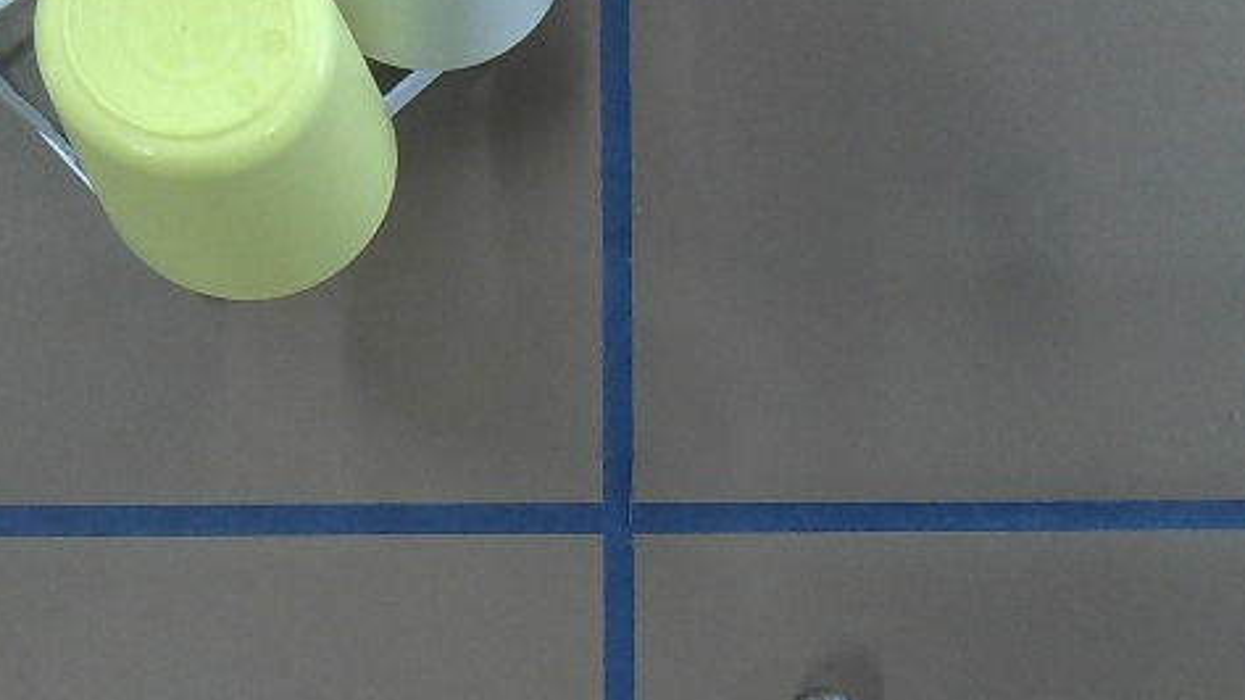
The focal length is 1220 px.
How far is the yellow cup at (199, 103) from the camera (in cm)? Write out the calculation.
Real span ~ 5.9 cm
Endpoints: (83, 162), (347, 30)
Span in the image = sqrt((347 - 83)**2 + (162 - 30)**2) = 295 px
Depth = focal length * real span / span in the image = 1220 * 5.9 / 295 = 24.4 cm
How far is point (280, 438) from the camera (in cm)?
38.9
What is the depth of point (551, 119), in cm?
40.0
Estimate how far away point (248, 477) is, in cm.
38.8
